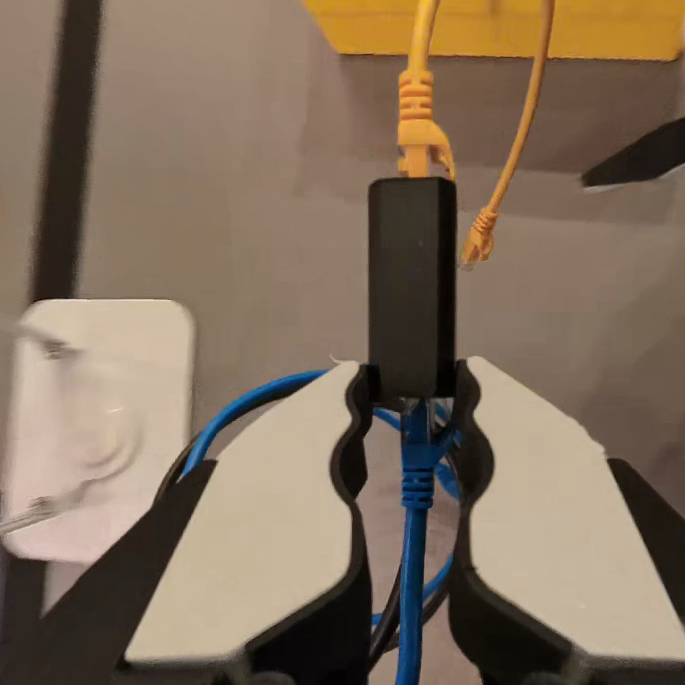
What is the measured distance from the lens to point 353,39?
44.4 cm

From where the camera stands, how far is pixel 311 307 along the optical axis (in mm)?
441

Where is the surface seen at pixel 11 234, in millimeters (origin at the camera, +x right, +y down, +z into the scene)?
(-297, -91, 546)

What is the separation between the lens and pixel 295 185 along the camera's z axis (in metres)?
0.464

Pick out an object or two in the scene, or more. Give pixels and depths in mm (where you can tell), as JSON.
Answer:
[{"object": "yellow cord", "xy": [420, 117]}, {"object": "yellow bin", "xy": [464, 10], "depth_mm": 382}, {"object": "blue cord", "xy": [413, 466]}, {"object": "grey table", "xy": [229, 191], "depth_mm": 483}, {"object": "black switch", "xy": [411, 285], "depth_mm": 124}]

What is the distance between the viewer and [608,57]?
0.396 meters

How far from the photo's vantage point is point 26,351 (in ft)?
1.679

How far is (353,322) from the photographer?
427 mm

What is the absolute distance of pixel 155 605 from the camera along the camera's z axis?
6.8cm

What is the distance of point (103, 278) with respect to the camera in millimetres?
507
